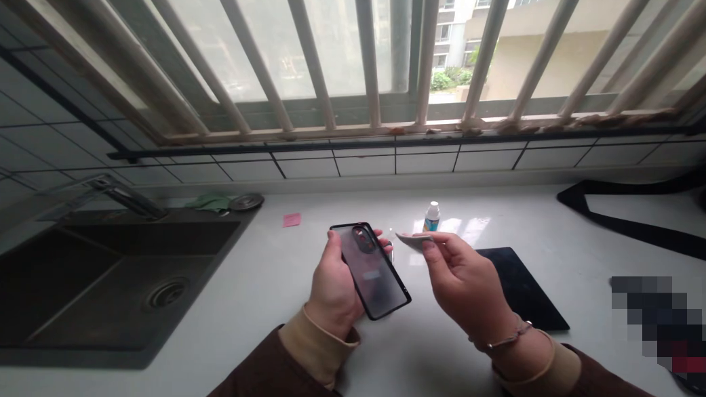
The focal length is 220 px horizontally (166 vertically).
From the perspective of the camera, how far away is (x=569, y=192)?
0.473 metres

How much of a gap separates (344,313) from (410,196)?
1.321 feet

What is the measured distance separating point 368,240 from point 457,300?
164 millimetres

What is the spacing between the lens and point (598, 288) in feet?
1.043

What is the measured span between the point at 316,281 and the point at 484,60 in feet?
1.750

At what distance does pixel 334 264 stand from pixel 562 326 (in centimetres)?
33.6

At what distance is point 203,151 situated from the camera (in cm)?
56.4

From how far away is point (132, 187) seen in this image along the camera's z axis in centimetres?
67.5

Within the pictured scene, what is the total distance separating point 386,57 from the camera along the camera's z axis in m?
0.476

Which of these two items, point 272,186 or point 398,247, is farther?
point 272,186

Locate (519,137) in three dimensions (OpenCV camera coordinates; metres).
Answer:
(0.372, -0.181, 0.443)

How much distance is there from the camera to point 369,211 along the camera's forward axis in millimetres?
628

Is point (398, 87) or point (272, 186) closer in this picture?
point (398, 87)

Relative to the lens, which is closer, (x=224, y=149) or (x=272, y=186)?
(x=224, y=149)

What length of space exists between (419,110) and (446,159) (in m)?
0.170

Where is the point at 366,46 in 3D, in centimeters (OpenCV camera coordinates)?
(2.3, -34.0, 35.4)

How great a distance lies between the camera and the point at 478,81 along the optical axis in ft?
1.230

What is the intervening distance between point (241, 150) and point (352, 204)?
0.332 m

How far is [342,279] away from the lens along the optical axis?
26.6 cm

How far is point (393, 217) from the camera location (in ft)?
2.003

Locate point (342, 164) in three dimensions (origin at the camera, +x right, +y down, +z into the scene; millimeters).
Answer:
(-25, -115, 560)
